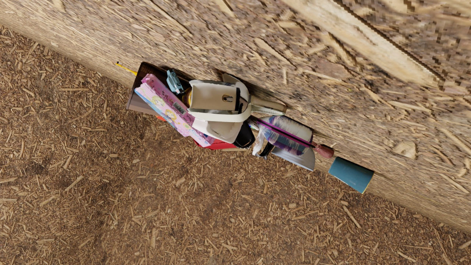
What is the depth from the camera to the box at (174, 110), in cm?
84.3
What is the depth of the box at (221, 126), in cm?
74.0
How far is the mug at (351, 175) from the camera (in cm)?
106.1
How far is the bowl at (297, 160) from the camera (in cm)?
112.2
